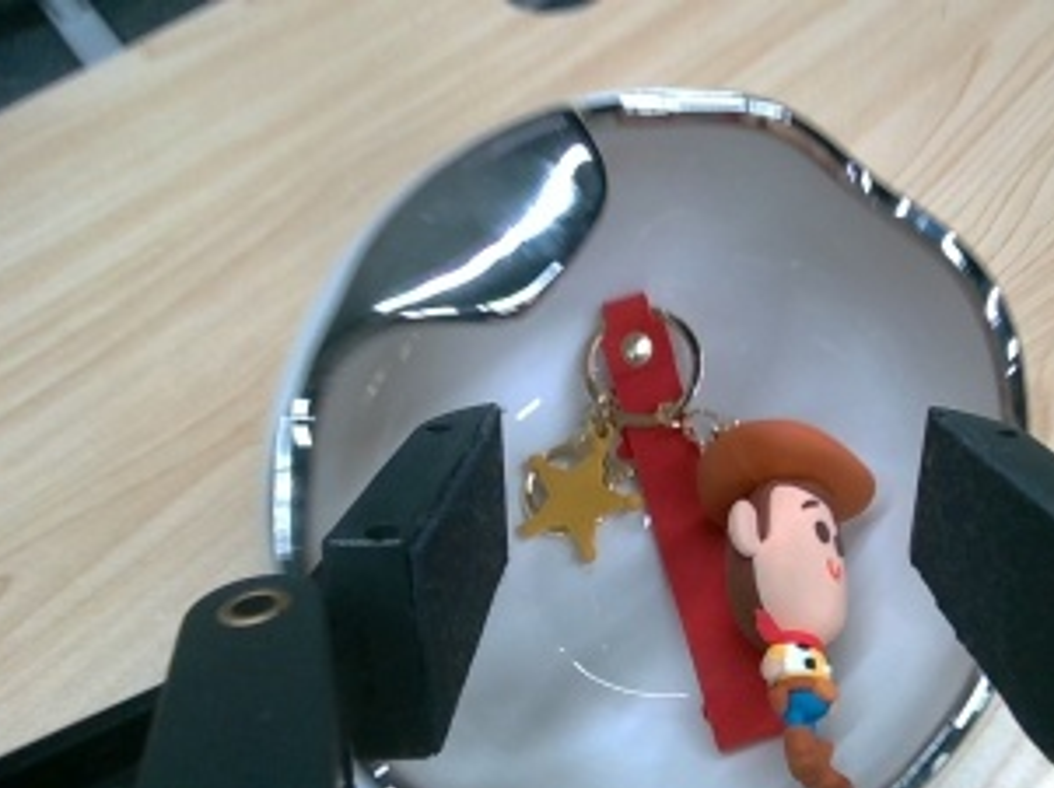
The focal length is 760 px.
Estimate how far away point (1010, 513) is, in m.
0.08
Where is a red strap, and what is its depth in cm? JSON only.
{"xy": [646, 383], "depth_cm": 18.7}
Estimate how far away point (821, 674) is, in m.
0.14
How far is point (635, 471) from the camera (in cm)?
18.5
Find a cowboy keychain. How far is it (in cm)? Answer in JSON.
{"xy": [754, 485], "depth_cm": 15.8}
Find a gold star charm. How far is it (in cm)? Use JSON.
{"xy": [572, 499], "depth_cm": 18.3}
